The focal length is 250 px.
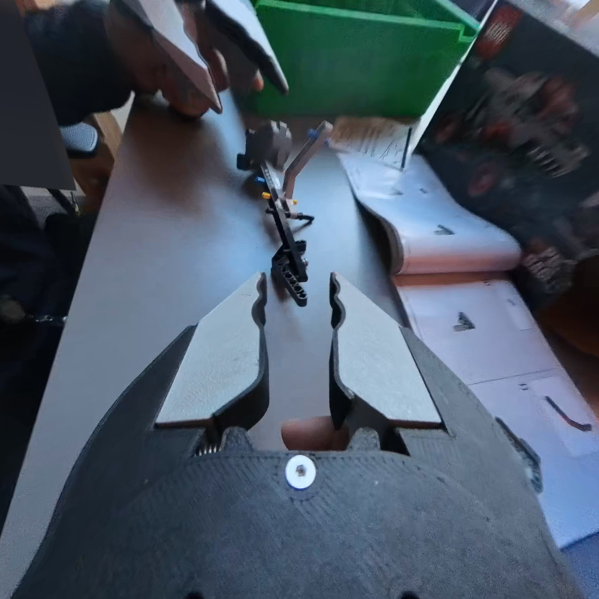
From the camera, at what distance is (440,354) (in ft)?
0.655

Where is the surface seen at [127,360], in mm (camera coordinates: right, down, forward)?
(-114, 40, 166)

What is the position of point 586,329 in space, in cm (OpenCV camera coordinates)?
(26.0, 2.7, 22.7)

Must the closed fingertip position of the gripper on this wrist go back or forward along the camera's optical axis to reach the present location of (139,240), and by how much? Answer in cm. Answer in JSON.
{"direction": "forward", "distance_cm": 5.9}

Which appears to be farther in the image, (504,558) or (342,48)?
(342,48)

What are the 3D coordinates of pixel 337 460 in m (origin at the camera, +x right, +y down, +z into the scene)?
(0.008, 0.033, 0.052)

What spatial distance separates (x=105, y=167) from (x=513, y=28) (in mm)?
1253

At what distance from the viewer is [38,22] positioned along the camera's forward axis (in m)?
0.245

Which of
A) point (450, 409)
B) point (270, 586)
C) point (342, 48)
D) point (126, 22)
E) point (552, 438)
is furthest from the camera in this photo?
point (342, 48)

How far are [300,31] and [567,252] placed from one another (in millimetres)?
325

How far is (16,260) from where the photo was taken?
0.258 m

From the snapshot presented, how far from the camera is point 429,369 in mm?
77

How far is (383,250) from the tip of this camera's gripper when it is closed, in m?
0.132

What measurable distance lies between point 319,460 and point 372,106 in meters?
0.444

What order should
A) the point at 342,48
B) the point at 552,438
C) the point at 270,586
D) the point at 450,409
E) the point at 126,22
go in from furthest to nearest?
the point at 342,48, the point at 126,22, the point at 552,438, the point at 450,409, the point at 270,586

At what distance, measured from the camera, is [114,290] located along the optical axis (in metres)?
0.187

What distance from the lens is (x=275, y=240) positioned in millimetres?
234

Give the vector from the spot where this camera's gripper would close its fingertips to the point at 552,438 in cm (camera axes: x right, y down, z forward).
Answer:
(18.4, 11.5, 2.9)

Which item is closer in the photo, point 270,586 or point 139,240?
point 270,586

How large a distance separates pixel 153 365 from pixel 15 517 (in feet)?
0.450

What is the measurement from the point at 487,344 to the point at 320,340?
14.3 cm

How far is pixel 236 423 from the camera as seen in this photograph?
67mm

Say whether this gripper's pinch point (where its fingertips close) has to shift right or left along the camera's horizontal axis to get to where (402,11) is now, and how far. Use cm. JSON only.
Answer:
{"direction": "right", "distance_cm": 16.4}

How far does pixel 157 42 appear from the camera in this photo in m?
0.179

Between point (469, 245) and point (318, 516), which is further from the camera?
point (469, 245)

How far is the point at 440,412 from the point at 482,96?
337 millimetres

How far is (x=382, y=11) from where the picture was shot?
0.414 metres
